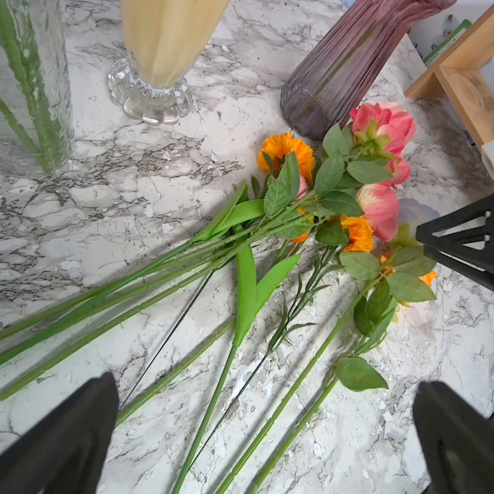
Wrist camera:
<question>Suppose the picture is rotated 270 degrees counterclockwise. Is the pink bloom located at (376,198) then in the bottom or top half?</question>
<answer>bottom</answer>
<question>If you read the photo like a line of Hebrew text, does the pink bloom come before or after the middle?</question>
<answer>before</answer>
